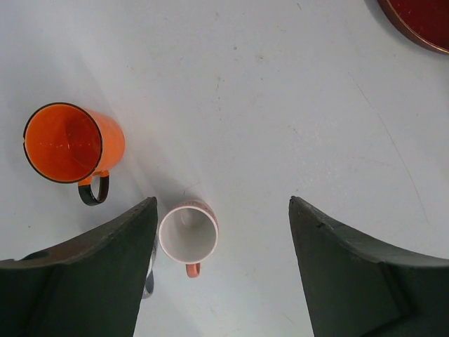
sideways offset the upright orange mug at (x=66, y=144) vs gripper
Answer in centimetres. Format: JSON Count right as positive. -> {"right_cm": -21.5}
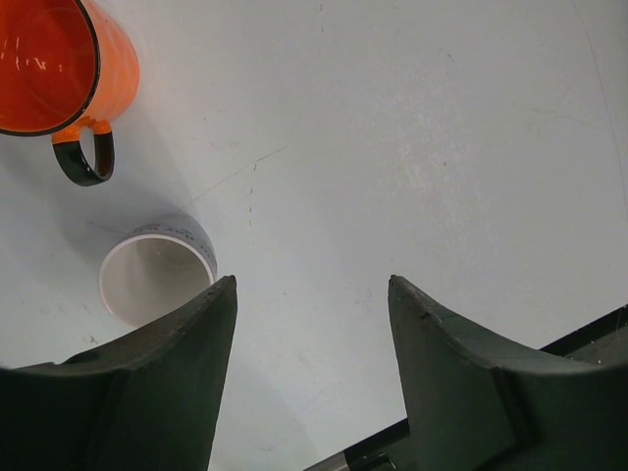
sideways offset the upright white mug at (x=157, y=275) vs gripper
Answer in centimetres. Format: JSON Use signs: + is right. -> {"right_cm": -12.1}
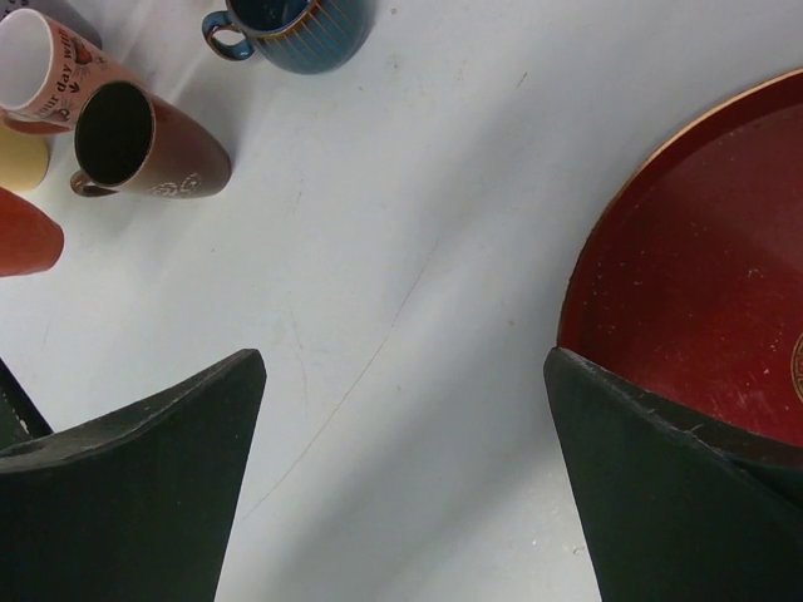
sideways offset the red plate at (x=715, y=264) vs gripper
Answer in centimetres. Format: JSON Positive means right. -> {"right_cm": 16.9}
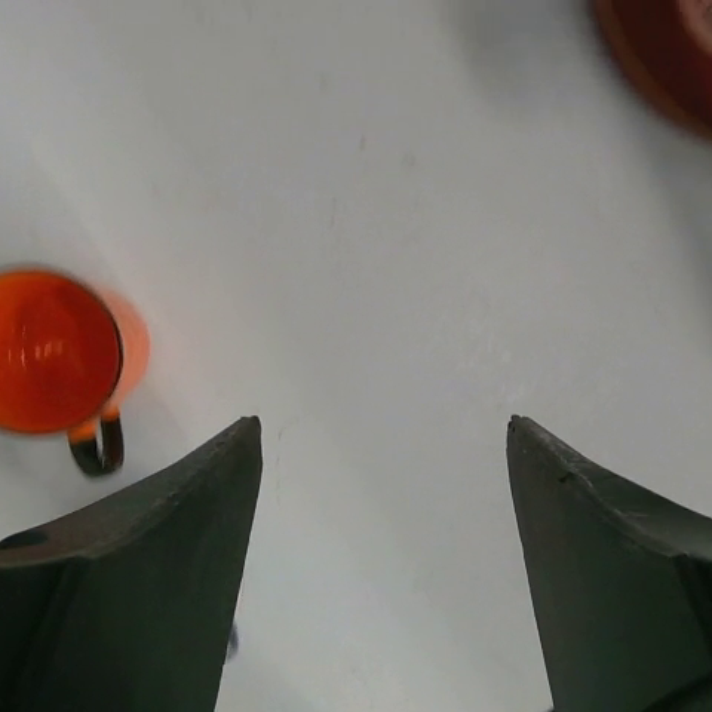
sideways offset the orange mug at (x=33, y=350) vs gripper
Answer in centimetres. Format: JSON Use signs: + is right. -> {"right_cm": -22.7}
